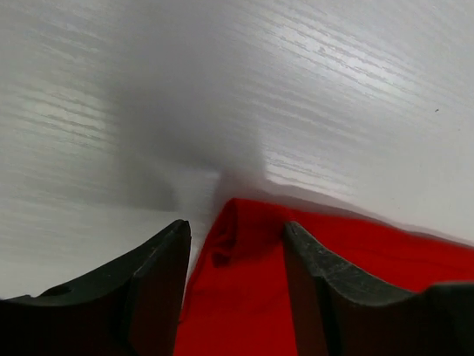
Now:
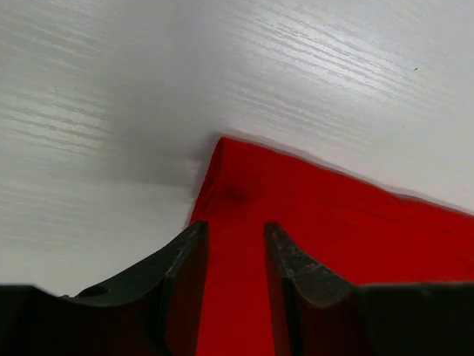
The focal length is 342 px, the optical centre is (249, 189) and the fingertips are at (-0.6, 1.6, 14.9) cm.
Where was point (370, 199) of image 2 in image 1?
[382, 237]
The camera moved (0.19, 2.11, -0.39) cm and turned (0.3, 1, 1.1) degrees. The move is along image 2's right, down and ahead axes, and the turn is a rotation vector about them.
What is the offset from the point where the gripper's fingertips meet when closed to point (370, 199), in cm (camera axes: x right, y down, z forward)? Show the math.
Match in image 1: (382, 237)
Lens distortion: small
Corrected for the turn = (382, 237) rotated by (-0.3, -1, -1.1) degrees = (376, 236)
Parallax in y = 236 - 199 = 37 px
Pixels from centre = 236 - 189 = 47 px
Depth = (focal length · move down - pixels from centre · move ahead) / parallax = (342 · 2.11 - 47 · (-0.39)) / 37 = (721.62 - (-18.33)) / 37 = 739.95 / 37 = 20.0 cm
Right of the camera = (x - centre x) · depth / focal length = (370 - 249) · 20.0 / 342 = 7.1 cm
Down from the camera = (y - centre y) · depth / focal length = (199 - 189) · 20.0 / 342 = 0.6 cm
From the fingertips = (right, down, depth) - fingertips = (7.1, 0.6, 20.0) - (-0.6, 1.6, 14.9) = (7.7, -1.0, 5.1) cm
If I closed now, would that point be between the fingertips? no
